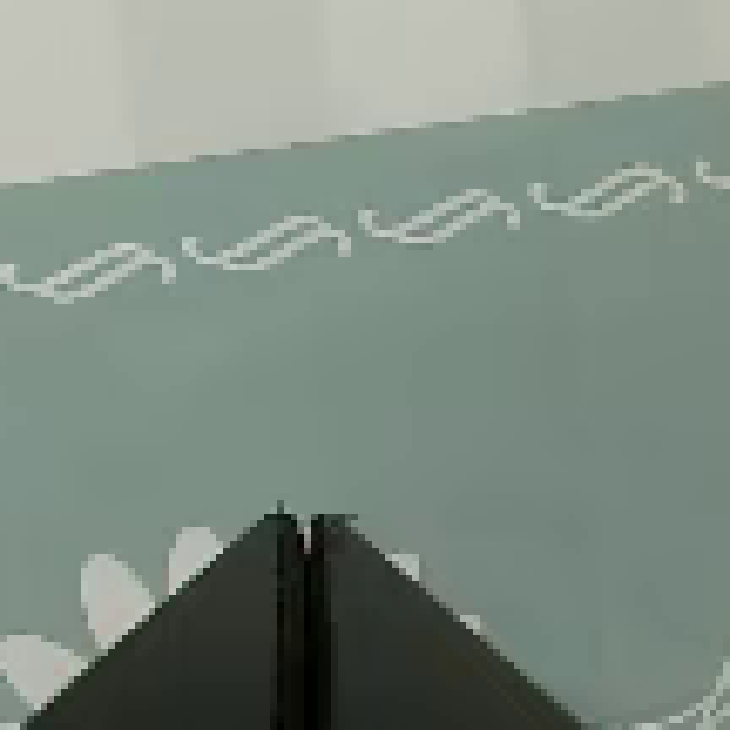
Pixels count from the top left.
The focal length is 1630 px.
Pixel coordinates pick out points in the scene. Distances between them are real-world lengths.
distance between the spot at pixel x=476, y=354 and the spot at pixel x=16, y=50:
4.3 inches
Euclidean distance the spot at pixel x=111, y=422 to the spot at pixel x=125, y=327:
0.7 inches
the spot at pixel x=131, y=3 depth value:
11.9 inches
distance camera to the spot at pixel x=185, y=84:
12.1 inches
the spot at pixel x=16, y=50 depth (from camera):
11.8 inches
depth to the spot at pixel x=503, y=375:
13.1 inches
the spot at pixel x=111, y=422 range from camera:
12.4 inches
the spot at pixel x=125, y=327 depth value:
12.3 inches
